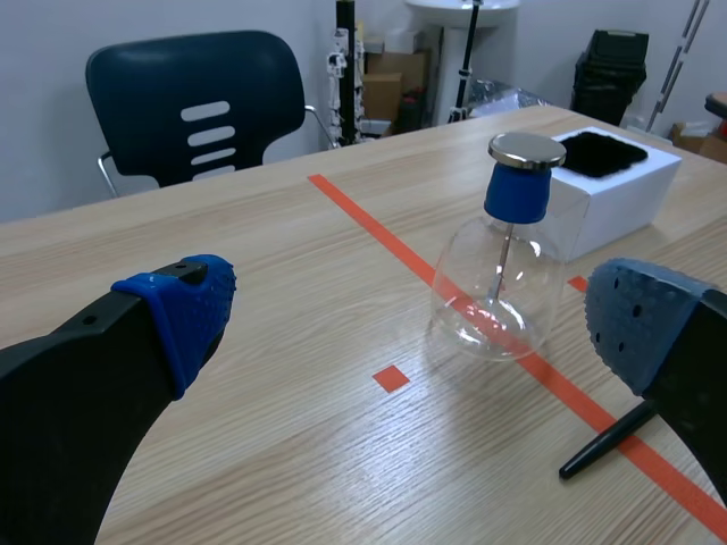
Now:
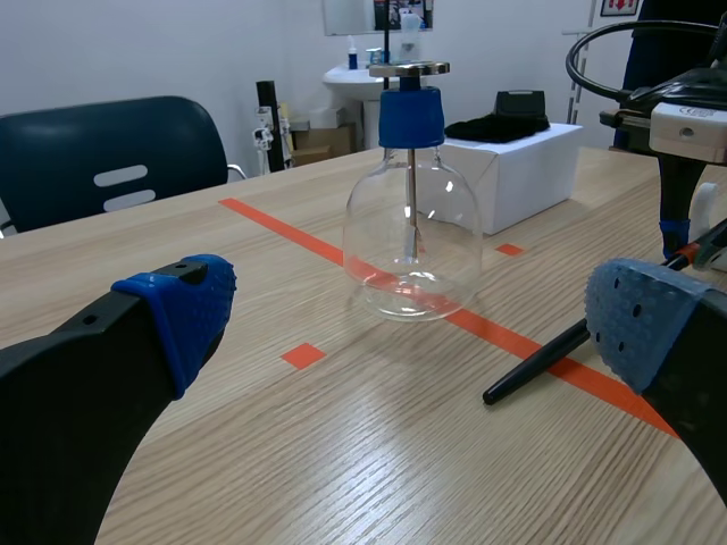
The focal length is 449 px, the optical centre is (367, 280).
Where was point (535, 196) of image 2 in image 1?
[616, 226]
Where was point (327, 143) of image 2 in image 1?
[400, 70]
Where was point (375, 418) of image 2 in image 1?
[444, 454]
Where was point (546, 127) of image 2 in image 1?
[644, 157]
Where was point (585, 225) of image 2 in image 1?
[660, 263]
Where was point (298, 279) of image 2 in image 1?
[385, 291]
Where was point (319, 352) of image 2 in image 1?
[404, 377]
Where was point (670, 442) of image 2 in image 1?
[690, 522]
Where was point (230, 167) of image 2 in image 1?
[307, 108]
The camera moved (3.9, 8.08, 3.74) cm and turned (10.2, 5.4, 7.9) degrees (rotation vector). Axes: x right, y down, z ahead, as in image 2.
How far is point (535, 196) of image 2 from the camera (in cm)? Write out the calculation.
In image 1: (616, 226)
Lens distortion: small
With the camera's turn undone = (616, 226) rotated by (-10.2, -5.4, -7.9) degrees = (557, 278)
Disparity in y = 278 - 196 = 82 px
Pixels from centre = 278 - 280 = -2 px
Depth = (focal length * move down - pixels from centre * move ahead) / disparity = (449 * 8.08 - (-2) * 3.74) / 82 = (3627.92 - (-7.48)) / 82 = 3635.4 / 82 = 44.3 cm
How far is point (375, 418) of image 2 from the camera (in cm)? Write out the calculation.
In image 1: (444, 454)
Lens distortion: small
With the camera's turn undone = (444, 454) rotated by (-10.2, -5.4, -7.9) degrees = (436, 539)
Disparity in y = 539 - 418 = 121 px
Pixels from centre = 539 - 280 = 259 px
Depth = (focal length * move down - pixels from centre * move ahead) / disparity = (449 * 8.08 - 259 * 3.74) / 121 = (3627.92 - 968.66) / 121 = 2659.26 / 121 = 22.0 cm
